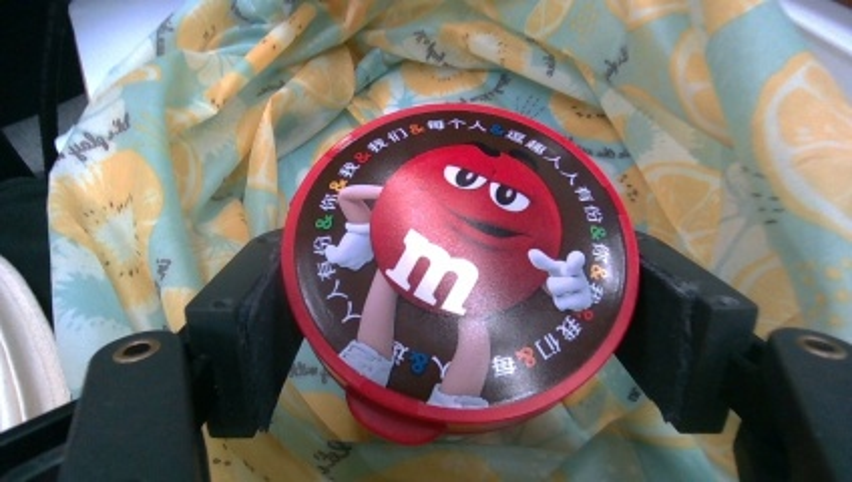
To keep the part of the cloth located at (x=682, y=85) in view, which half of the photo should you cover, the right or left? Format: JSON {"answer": "left"}
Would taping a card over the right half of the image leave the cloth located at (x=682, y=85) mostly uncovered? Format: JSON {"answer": "no"}
